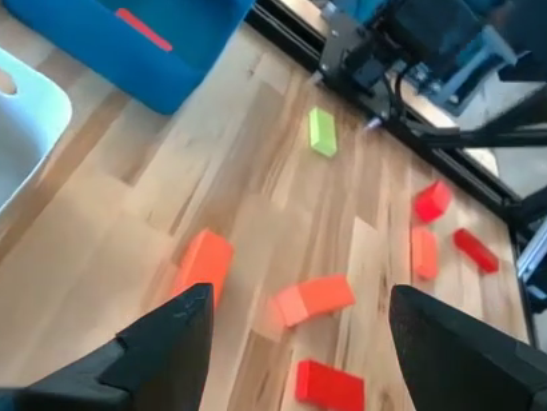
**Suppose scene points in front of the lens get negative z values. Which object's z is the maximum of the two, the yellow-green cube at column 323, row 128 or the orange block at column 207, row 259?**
The orange block.

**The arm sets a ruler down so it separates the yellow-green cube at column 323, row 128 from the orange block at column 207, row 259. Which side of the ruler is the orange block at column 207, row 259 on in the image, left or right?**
Left.

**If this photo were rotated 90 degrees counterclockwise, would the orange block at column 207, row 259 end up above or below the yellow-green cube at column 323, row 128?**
Below.

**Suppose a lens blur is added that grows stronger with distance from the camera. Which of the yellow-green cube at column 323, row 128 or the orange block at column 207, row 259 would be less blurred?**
The orange block.

